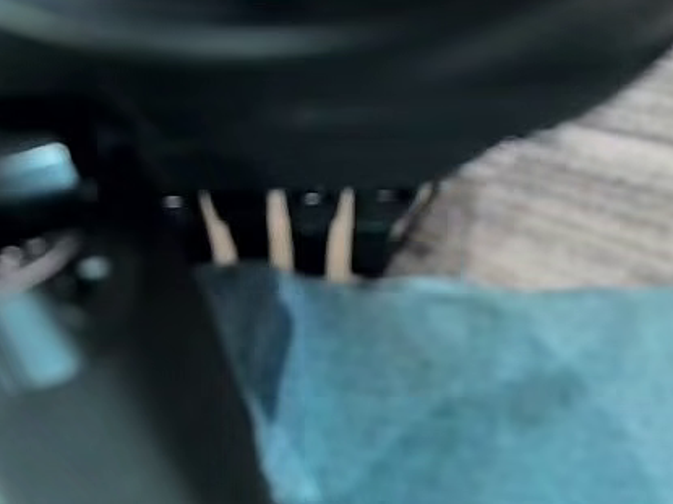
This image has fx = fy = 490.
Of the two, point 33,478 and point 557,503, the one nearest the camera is point 33,478.
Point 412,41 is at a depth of 5 cm.
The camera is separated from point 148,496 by 7 cm.
